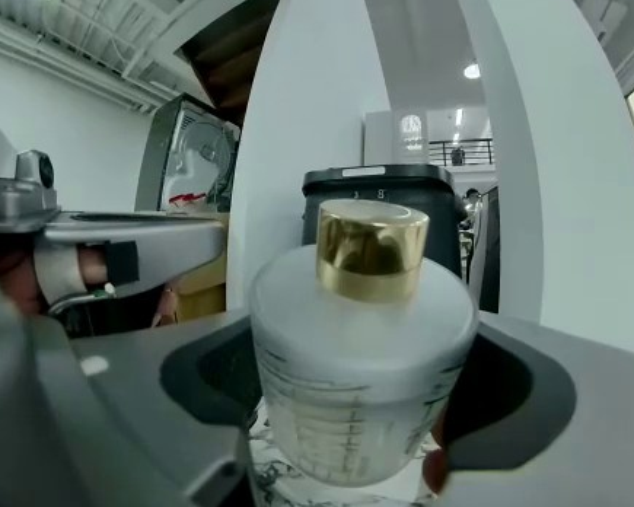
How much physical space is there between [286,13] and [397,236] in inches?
50.47

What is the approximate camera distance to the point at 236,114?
2.082m

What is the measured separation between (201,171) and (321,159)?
2.876 feet

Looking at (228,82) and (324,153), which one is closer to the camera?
(324,153)

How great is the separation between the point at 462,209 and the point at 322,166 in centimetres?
78.8

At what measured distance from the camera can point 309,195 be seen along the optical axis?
0.759 m

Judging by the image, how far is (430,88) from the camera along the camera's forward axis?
3931 millimetres

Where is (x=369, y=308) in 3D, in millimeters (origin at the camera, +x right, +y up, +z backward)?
(17, -18, -73)

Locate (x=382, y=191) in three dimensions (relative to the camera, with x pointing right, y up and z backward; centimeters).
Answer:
(19.0, 17.9, -61.0)

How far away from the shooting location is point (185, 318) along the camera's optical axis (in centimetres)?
75.2

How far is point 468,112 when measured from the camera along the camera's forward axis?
3.919 m

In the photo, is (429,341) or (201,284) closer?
(429,341)

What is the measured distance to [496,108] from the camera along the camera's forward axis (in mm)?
309

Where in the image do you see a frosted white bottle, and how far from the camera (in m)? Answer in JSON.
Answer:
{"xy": [359, 369], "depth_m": 0.064}

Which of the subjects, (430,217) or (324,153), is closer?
(430,217)

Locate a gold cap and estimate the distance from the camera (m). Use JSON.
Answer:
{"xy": [372, 248], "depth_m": 0.067}

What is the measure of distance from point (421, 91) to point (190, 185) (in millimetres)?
5592

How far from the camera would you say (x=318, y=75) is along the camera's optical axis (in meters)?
0.998

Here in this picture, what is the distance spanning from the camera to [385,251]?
0.217ft
